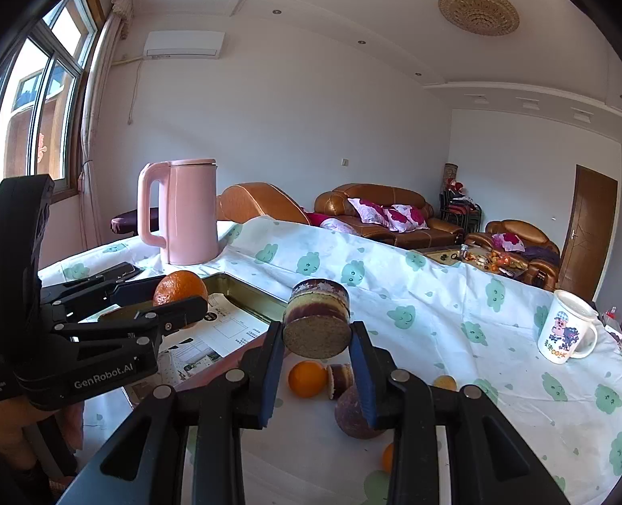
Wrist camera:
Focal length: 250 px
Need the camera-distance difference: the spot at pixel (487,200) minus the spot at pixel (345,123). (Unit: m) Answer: 0.647 metres
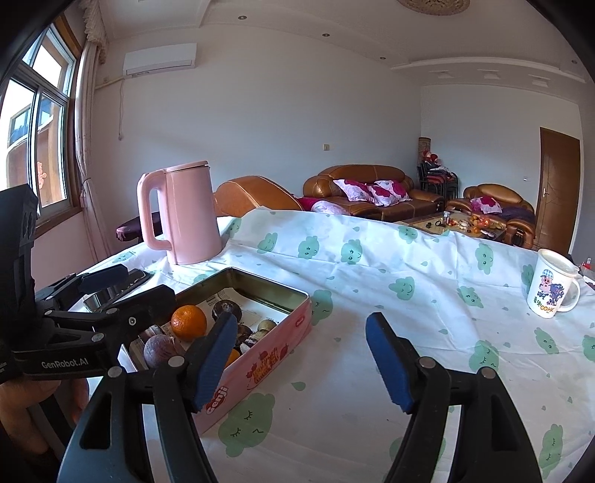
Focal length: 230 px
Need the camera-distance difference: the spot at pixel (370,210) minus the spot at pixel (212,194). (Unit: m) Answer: 1.824 metres
